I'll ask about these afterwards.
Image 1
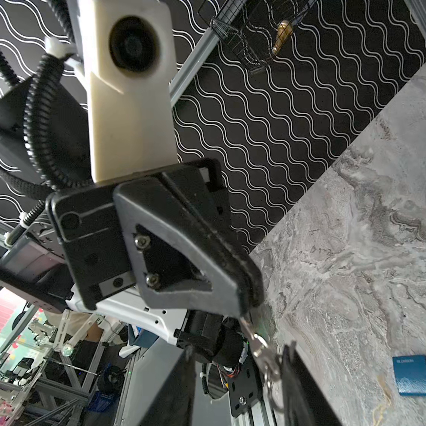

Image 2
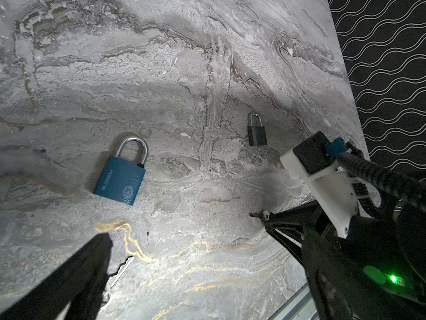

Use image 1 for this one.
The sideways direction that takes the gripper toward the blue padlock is right.
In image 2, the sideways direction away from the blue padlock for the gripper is right.
